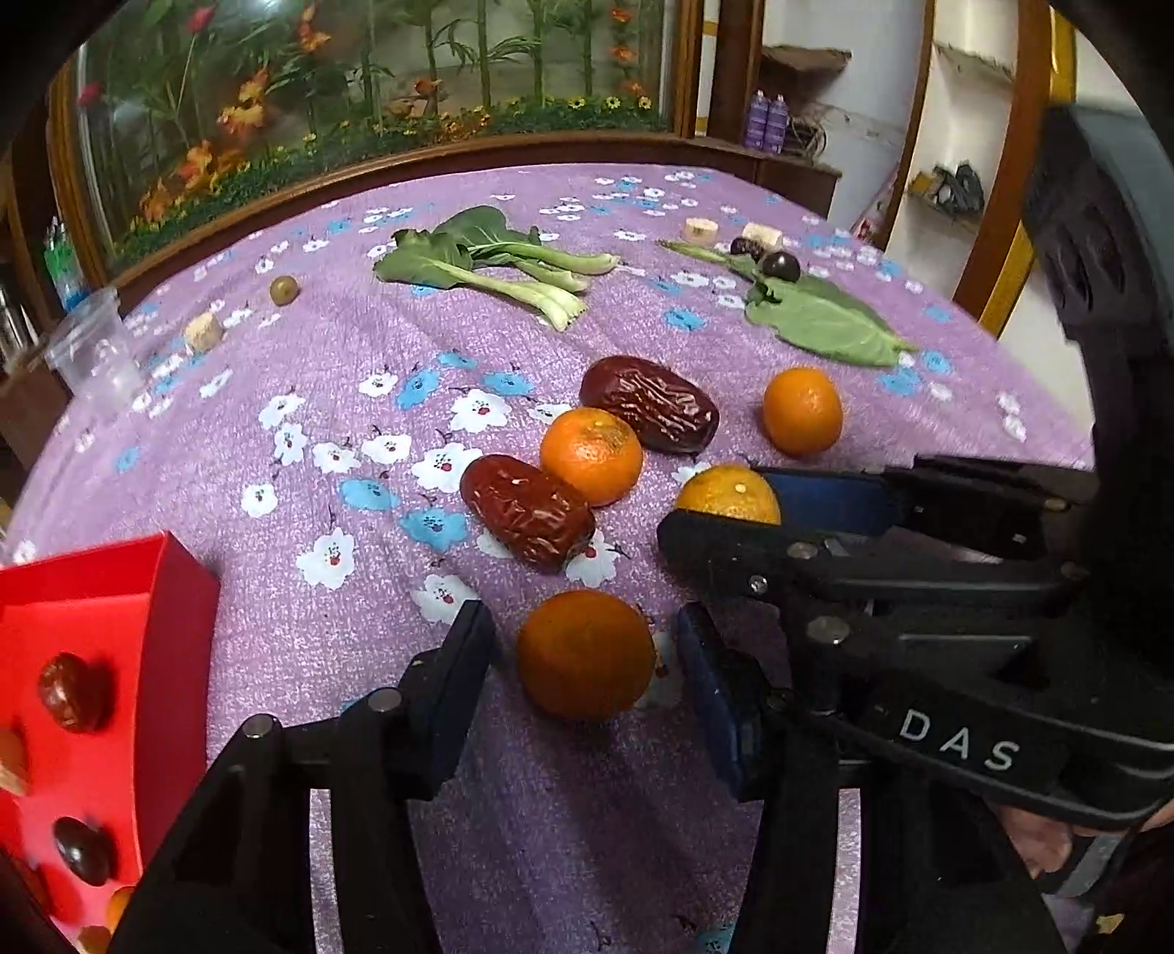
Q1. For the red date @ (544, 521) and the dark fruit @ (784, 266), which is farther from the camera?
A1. The dark fruit.

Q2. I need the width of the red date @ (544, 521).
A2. Around 25 millimeters.

